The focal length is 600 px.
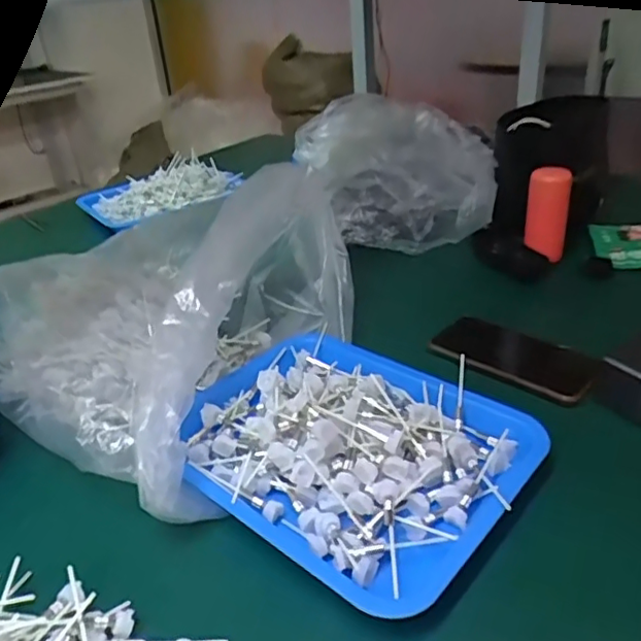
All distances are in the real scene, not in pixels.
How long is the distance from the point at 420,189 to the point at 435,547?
0.585 m

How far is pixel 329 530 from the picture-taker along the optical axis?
0.431m

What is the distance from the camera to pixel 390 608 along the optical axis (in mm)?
364

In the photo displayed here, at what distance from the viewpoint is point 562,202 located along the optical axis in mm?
812

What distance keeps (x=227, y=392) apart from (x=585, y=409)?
33.2cm

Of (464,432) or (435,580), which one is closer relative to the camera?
(435,580)

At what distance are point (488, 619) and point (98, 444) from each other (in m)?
0.305

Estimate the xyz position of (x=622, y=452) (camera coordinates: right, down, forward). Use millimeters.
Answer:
(256, 112, 509)

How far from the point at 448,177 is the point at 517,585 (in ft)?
2.150

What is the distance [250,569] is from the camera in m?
0.447

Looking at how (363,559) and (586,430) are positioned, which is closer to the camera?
(363,559)

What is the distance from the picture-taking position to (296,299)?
0.674 meters

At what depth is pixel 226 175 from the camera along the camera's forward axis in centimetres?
118.0

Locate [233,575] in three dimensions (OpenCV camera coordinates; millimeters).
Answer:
(-65, 192, 452)

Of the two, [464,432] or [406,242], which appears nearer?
[464,432]

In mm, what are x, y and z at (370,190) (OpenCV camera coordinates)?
(73, -191, 882)

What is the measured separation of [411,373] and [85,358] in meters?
0.318

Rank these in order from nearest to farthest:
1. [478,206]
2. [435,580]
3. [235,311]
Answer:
[435,580], [235,311], [478,206]

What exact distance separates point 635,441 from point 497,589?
0.671 feet

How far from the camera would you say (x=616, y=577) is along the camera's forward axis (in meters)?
0.417

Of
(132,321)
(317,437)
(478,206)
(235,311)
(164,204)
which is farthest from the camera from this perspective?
(164,204)

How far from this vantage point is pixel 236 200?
1.984 feet

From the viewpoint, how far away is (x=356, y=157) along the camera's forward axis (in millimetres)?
852
